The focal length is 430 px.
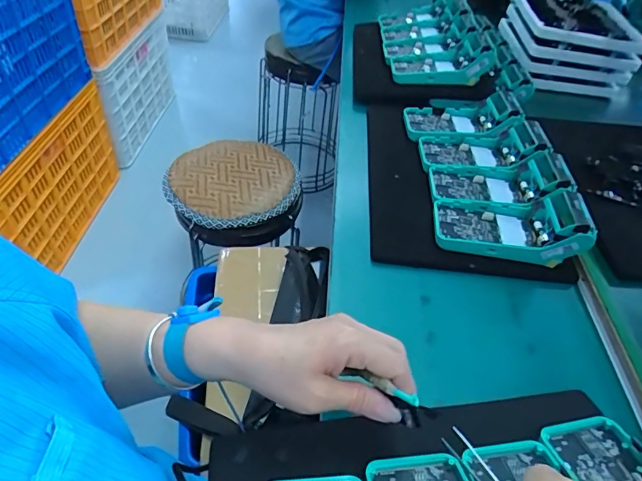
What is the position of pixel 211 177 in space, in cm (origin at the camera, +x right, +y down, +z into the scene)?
(-23.4, -13.5, 92.0)

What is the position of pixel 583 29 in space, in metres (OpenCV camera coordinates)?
(0.491, -0.394, 0.808)

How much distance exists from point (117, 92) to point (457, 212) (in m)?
1.370

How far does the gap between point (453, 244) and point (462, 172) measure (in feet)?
0.472

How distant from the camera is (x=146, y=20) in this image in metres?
1.613

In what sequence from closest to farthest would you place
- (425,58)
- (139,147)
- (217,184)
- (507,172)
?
(507,172) → (425,58) → (217,184) → (139,147)

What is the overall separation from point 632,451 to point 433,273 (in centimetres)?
24.0

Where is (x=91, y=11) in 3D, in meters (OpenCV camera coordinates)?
(-0.683, -0.682, 1.289)

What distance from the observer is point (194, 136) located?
6.551 ft

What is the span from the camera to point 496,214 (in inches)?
22.06

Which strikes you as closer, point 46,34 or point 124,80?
point 46,34

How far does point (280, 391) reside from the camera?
0.294m

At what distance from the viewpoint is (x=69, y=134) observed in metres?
1.250

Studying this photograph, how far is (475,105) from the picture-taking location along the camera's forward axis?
709mm

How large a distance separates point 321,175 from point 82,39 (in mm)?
866

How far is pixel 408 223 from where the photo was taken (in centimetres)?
55.8

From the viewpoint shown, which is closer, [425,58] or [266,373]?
[266,373]

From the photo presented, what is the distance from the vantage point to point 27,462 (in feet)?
0.616

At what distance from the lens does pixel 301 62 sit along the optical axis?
4.486ft

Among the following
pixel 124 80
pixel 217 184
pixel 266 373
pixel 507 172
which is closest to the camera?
pixel 266 373

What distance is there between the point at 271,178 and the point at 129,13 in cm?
104.1

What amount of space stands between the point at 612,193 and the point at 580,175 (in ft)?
0.165

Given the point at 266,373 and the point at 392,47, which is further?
the point at 392,47
